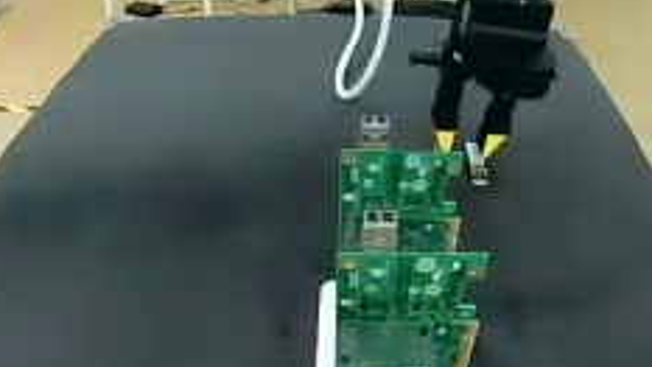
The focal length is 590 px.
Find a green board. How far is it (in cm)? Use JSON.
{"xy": [376, 281], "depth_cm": 25.3}
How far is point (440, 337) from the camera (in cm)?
27.6
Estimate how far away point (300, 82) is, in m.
0.665
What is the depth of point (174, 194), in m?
0.517
